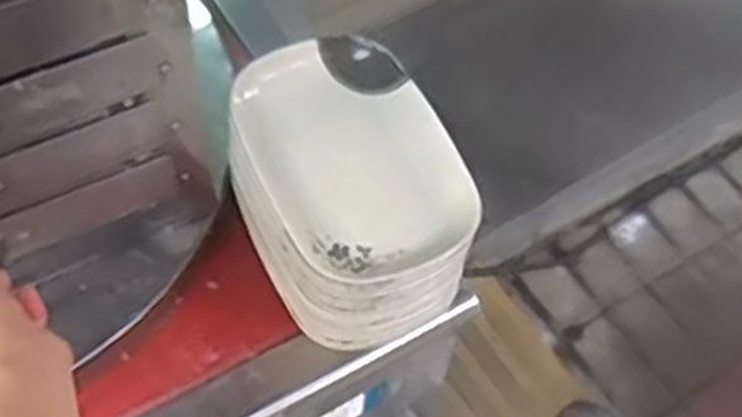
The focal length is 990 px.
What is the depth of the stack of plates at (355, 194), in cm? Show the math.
Edges: (281, 47), (421, 327)
True span ≈ 21.1 cm
Apparent span = √((421 − 281)² + (327 − 47)²) = 313 px
Distance = focal length × true span ÷ apparent span = 990 × 21.1 ÷ 313 = 66.7 cm
